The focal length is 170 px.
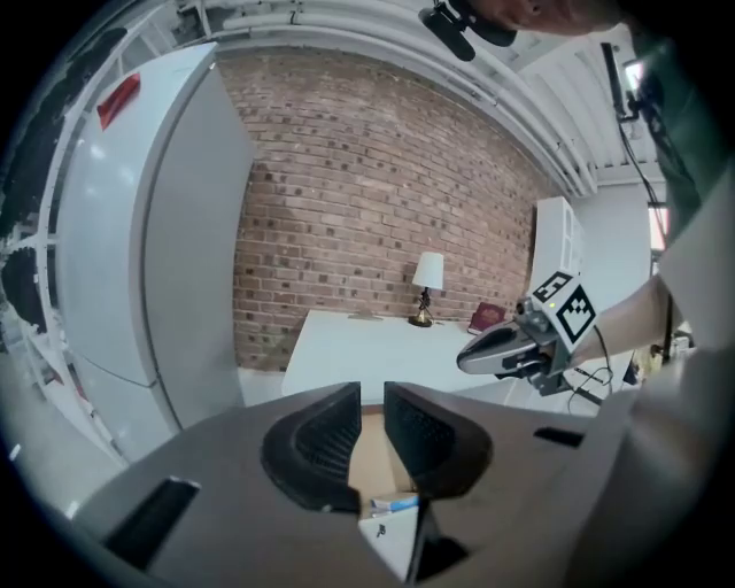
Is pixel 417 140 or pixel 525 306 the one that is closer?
pixel 525 306

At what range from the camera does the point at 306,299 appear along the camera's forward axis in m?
0.844

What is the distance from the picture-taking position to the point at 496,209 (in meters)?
1.051

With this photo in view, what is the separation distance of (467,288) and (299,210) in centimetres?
113.6

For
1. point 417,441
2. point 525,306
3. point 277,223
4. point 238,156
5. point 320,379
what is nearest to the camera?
point 417,441

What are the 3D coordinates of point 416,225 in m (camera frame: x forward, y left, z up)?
(0.917, -0.265, 0.387)

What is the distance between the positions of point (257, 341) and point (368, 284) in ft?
2.212

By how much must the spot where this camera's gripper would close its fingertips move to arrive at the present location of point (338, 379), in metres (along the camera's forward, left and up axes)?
(0.261, 0.079, -0.144)

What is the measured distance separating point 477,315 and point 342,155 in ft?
3.697

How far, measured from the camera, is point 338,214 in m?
0.805

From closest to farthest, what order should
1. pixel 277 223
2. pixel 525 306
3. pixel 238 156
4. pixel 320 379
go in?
pixel 525 306 → pixel 320 379 → pixel 238 156 → pixel 277 223

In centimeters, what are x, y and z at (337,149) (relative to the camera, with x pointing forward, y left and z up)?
(73.3, 16.6, 74.8)

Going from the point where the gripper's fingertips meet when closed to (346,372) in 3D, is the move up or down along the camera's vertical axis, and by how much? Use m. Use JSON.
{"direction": "down", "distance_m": 0.142}

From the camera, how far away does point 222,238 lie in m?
0.533

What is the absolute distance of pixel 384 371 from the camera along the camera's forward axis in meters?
0.437

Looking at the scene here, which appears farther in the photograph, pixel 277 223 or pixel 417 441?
pixel 277 223

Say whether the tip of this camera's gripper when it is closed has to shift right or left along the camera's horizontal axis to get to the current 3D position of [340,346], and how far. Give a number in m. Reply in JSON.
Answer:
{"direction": "left", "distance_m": 0.101}

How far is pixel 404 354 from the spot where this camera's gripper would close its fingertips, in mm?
482

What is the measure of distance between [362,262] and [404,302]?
0.340 metres

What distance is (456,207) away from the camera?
3.152ft

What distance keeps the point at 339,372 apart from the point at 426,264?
64.6 cm

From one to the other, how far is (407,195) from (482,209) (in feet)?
2.001

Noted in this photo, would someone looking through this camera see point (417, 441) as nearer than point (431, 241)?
Yes

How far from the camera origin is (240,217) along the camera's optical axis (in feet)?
2.247

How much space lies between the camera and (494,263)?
1.124 meters

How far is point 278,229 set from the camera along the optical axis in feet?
2.449

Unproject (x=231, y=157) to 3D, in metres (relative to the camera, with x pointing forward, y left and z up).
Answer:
(0.429, 0.503, 0.499)
